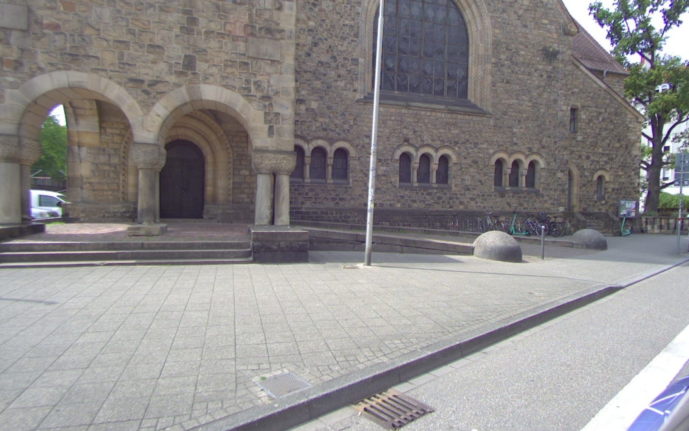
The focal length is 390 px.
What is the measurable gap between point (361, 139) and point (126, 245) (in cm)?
1192

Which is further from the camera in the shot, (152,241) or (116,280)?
(152,241)

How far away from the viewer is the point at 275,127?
9.93 m

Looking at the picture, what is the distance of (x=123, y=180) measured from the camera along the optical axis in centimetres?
1383

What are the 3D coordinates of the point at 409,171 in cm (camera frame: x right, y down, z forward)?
(318, -207, 1913)

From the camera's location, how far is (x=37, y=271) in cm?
668

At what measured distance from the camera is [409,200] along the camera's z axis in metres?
18.8

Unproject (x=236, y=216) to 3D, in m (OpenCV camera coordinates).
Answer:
(-4.08, 0.05, 14.85)

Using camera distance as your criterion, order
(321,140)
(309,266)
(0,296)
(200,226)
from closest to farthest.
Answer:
(0,296) < (309,266) < (200,226) < (321,140)

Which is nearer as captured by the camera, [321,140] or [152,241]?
[152,241]

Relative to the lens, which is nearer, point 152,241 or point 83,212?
point 152,241

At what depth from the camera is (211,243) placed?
335 inches

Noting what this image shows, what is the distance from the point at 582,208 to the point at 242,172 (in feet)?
63.8

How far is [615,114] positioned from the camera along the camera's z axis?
76.6 ft

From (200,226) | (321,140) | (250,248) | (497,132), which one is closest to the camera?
(250,248)

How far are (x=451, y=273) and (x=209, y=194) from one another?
10403mm

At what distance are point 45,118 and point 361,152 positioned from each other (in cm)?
1175

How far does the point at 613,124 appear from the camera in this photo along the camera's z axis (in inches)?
919

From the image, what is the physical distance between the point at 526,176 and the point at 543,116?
10.3 feet

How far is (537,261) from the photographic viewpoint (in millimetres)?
10250

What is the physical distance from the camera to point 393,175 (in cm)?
1847

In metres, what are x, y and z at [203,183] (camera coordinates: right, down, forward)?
(-5.56, -1.23, 15.52)

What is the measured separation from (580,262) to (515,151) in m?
11.1
